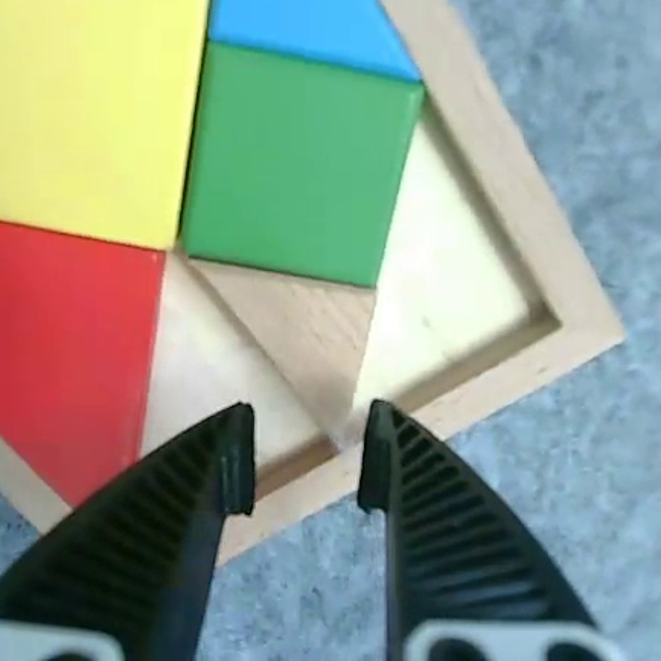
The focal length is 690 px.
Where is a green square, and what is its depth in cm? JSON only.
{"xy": [302, 142], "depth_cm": 11.6}
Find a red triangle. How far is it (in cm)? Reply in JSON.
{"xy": [34, 319], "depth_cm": 12.7}
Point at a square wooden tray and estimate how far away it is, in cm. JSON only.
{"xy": [491, 306], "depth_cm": 13.5}
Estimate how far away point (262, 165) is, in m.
0.12
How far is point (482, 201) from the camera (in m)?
0.13
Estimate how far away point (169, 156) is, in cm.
11.7
